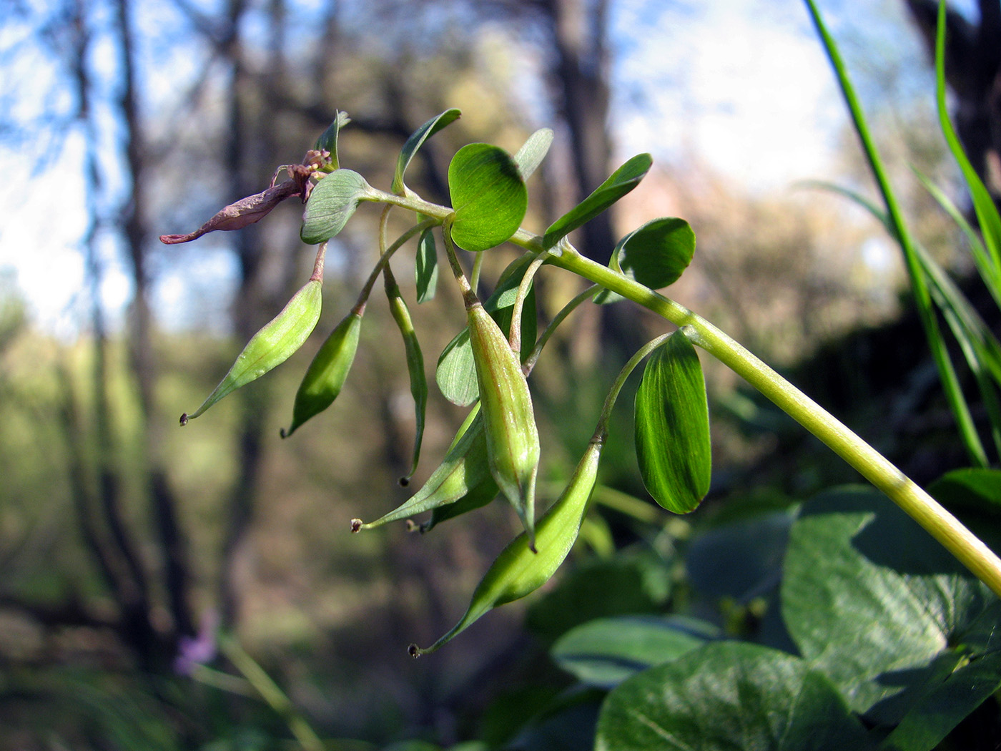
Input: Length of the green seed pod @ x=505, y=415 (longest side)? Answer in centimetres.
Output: 2.1 centimetres
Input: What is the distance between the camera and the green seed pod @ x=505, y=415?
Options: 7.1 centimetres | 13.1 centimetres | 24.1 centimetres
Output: 7.1 centimetres
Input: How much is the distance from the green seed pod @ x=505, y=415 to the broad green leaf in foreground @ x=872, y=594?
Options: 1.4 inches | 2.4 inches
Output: 2.4 inches
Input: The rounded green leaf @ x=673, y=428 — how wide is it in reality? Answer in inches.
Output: 0.3 inches
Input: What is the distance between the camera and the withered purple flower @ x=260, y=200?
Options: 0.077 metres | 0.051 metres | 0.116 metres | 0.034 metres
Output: 0.077 metres
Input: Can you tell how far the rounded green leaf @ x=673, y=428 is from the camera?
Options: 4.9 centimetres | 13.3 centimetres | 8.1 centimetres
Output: 8.1 centimetres
